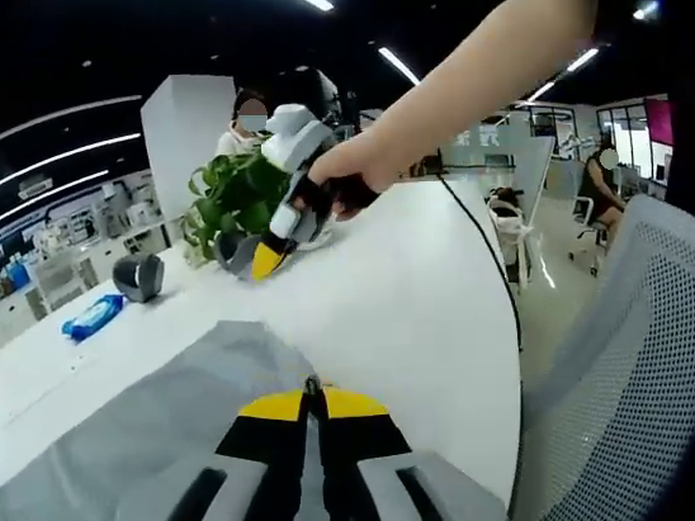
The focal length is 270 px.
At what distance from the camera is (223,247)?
1.927ft

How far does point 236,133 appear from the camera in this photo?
1390 millimetres

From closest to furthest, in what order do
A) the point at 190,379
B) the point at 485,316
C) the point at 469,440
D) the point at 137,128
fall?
1. the point at 469,440
2. the point at 190,379
3. the point at 485,316
4. the point at 137,128

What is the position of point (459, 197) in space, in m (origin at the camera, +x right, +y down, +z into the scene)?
(0.445, -0.248, 0.974)

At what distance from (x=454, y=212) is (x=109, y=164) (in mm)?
6017

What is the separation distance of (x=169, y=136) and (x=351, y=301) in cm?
351.7

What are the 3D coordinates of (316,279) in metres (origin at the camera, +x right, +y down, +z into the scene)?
(-0.055, 0.034, 0.477)

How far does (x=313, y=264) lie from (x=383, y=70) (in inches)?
193.87

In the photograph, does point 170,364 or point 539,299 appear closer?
point 170,364

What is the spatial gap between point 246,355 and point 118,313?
427 millimetres

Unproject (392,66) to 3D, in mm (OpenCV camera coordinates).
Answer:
(889, -3438, 3826)

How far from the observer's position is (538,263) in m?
0.814

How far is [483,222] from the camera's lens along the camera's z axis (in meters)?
0.651

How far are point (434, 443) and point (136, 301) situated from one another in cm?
65.7

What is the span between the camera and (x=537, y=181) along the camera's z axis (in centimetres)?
78.6

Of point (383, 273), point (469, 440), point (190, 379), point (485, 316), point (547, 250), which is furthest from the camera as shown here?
point (547, 250)

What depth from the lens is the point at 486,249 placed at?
1.607ft

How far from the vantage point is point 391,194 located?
4.077ft

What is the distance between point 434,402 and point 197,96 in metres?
3.812

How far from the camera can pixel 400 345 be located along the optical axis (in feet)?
0.932

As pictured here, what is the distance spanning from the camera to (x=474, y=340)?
0.877ft

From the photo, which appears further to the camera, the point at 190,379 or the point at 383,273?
the point at 383,273
